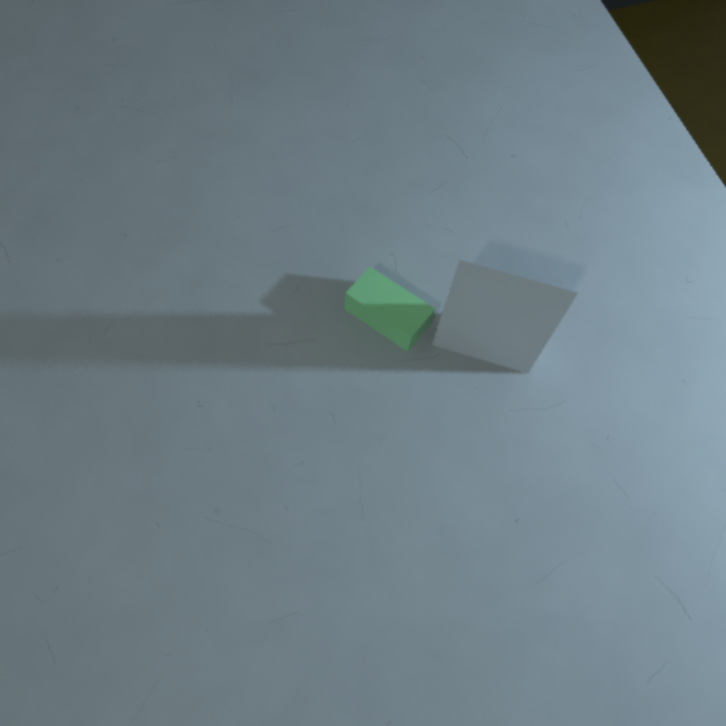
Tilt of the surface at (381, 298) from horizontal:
0°
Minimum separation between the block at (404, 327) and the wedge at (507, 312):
5 mm
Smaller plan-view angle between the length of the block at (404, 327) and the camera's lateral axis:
37°
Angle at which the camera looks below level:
64°
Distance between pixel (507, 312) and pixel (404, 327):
79 mm
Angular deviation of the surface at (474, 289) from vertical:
0°
